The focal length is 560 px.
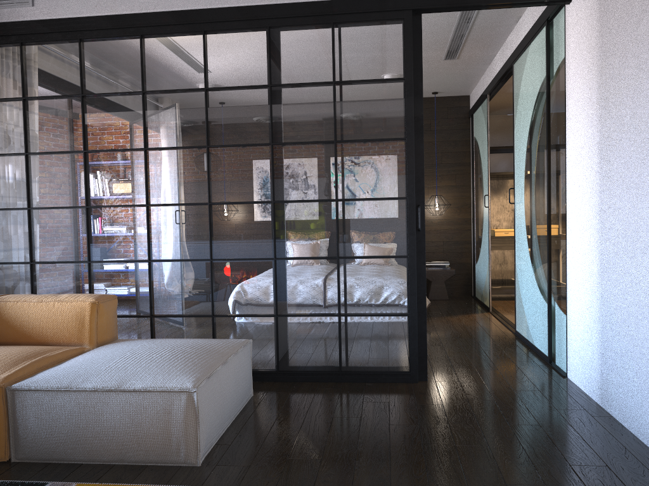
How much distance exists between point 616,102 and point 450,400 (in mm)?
1823

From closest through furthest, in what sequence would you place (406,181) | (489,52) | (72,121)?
(406,181) < (72,121) < (489,52)

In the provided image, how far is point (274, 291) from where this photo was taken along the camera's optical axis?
370 centimetres

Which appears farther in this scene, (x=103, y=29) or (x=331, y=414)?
(x=103, y=29)

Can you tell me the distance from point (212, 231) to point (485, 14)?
288 centimetres

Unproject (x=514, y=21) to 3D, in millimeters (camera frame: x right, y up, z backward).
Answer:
(1629, 1926, -4808)

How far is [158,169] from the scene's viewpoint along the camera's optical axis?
375 centimetres

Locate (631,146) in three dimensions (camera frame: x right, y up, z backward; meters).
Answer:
(1.45, 0.47, -2.65)

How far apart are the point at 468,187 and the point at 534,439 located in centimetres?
538

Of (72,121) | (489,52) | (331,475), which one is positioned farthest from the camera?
(489,52)

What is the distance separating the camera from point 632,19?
261 centimetres

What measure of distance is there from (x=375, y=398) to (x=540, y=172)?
2.12 m

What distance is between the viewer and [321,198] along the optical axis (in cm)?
364

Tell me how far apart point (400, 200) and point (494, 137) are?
14.9 feet

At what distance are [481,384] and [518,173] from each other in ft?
6.95

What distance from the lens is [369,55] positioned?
357 centimetres

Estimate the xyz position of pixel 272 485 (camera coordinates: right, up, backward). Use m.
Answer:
(-0.21, -0.95, -2.24)

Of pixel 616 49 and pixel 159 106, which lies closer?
pixel 616 49

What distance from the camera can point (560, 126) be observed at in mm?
3781

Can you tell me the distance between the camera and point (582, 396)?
326 centimetres

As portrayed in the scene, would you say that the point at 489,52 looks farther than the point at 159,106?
Yes

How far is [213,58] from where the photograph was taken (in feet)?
12.1

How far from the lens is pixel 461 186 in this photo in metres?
7.66
